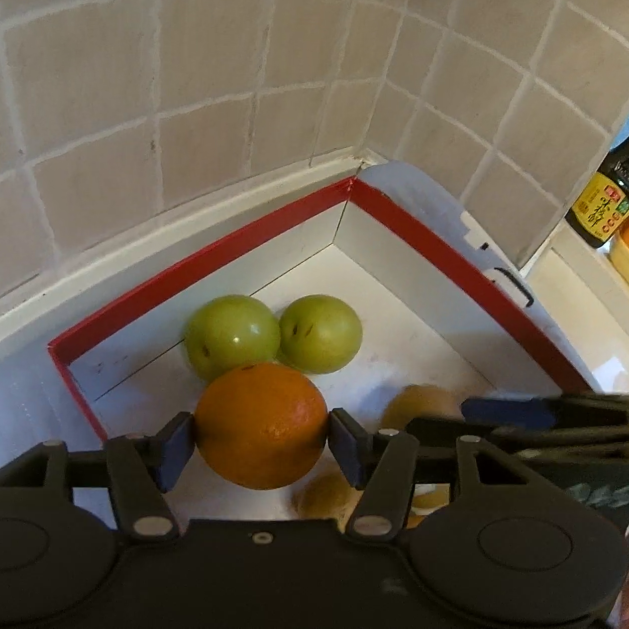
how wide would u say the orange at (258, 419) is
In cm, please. 5.0 centimeters
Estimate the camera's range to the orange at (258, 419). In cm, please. 12.7 centimeters
